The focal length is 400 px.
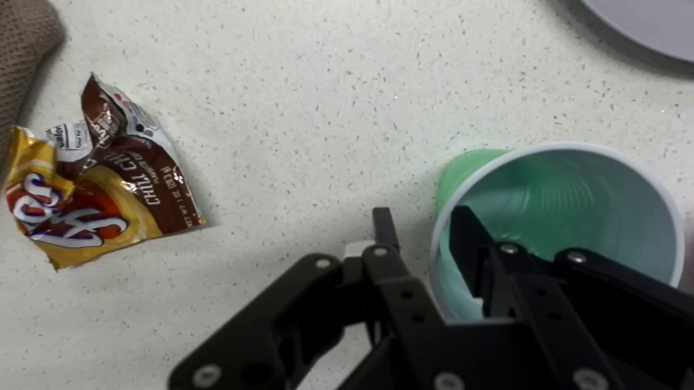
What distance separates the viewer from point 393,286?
0.332ft

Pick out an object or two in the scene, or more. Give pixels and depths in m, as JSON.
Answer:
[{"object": "crumpled snack bag", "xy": [108, 190], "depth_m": 0.263}]

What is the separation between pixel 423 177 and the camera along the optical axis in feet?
0.87

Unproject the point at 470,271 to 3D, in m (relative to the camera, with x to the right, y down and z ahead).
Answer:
(0.043, 0.029, 0.142)

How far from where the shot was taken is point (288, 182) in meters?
0.28

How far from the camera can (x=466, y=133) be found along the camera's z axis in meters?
0.26

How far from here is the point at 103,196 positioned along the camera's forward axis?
26.4 cm

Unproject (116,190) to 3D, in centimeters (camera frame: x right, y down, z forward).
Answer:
(-15.6, 0.0, 26.4)

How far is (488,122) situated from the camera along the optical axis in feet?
0.83

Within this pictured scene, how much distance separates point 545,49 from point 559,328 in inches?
8.26

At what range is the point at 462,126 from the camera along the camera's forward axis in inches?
10.08

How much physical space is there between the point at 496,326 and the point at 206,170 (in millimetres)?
236

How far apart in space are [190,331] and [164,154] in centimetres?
14.4

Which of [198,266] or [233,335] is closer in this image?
[233,335]

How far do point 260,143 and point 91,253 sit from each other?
0.496 ft

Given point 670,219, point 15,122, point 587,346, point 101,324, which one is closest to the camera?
point 587,346

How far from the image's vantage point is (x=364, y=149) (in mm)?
265

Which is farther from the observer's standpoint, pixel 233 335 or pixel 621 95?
pixel 621 95
